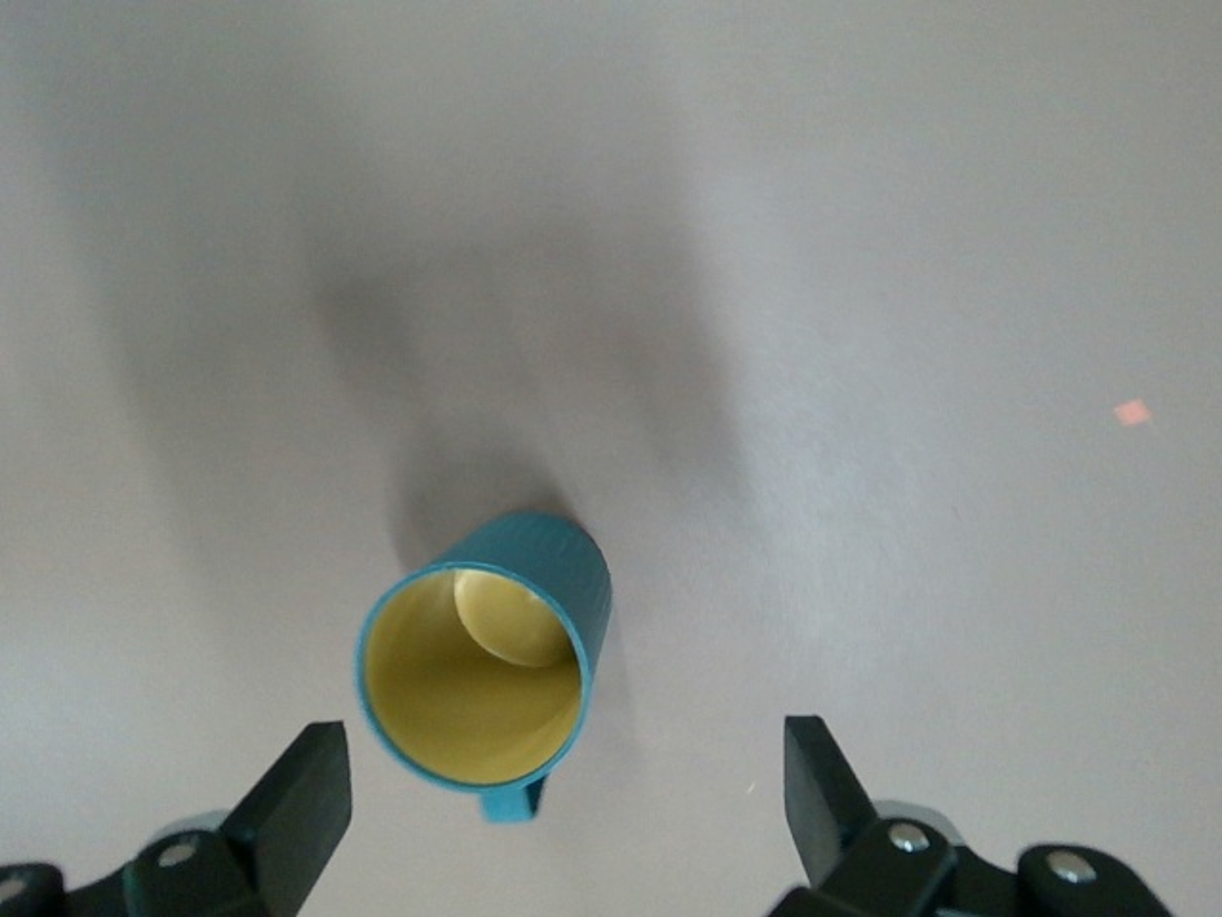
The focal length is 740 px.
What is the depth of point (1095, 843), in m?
0.313
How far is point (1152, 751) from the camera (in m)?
0.305
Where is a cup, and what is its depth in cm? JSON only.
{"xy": [478, 650], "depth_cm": 32.2}
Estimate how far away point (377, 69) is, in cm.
30.4
